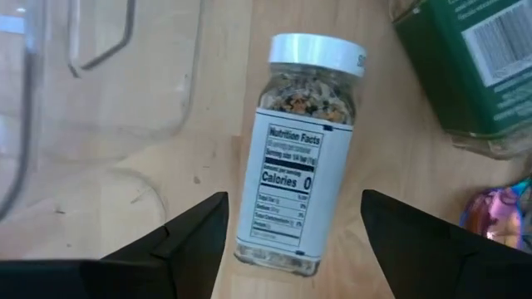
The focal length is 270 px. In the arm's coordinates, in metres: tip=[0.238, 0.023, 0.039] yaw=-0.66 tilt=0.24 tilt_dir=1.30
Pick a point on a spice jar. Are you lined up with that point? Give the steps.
Spice jar: pixel (298, 158)
Spot straight below the gripper: (293, 197)
Gap right in the picture: about 0.001 m
Gap up in the picture: about 0.016 m
Picture right, in the arm's axes = (cos(yaw), sin(yaw)) = (cos(-0.66), sin(-0.66)) = (0.790, -0.613)
Picture up, in the arm's axes = (-sin(yaw), cos(yaw)) = (0.613, 0.790)
Move = gap right * picture right + gap up * picture up = 0.001 * (0.790, -0.613) + 0.016 * (0.613, 0.790) = (0.011, 0.012) m
Goal = tip + move = (0.238, 0.023) + (0.011, 0.012) = (0.249, 0.035) m
Length of the move = sqrt(0.011^2 + 0.012^2) = 0.016 m
Lined up (within 0.02 m)? 0.016 < 0.02, so yes
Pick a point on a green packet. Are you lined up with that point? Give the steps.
Green packet: pixel (465, 66)
Spot straight below the gripper: (293, 197)
Gap right in the picture: about 0.064 m
Gap up in the picture: about 0.051 m
Picture right, in the arm's axes = (cos(yaw), sin(yaw)) = (cos(-0.66), sin(-0.66)) = (0.790, -0.613)
Picture up, in the arm's axes = (-sin(yaw), cos(yaw)) = (0.613, 0.790)
Move = gap right * picture right + gap up * picture up = 0.064 * (0.790, -0.613) + 0.051 * (0.613, 0.790) = (0.082, 0.001) m
Goal = tip + move = (0.238, 0.023) + (0.082, 0.001) = (0.320, 0.024) m
Length of the move = sqrt(0.082^2 + 0.001^2) = 0.082 m
Lined up (within 0.02 m)? 0.082 >= 0.02, so no
